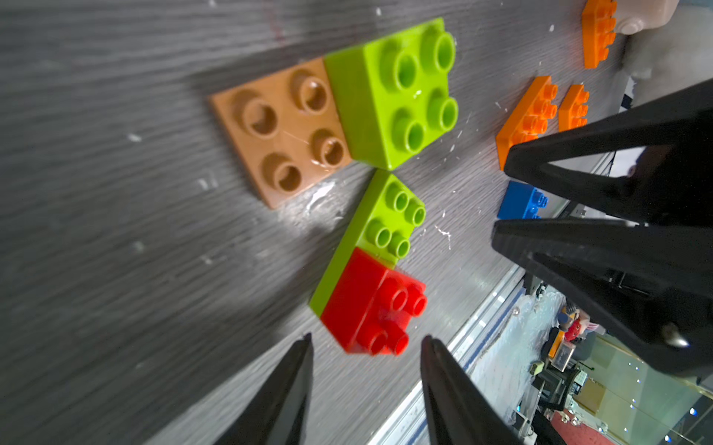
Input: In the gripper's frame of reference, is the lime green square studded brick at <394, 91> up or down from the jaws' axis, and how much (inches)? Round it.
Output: 3 in up
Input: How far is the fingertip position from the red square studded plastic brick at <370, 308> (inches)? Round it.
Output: 1 in
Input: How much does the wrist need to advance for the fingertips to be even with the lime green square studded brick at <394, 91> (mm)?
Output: 10 mm
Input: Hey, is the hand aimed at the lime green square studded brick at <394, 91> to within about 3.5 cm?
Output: no
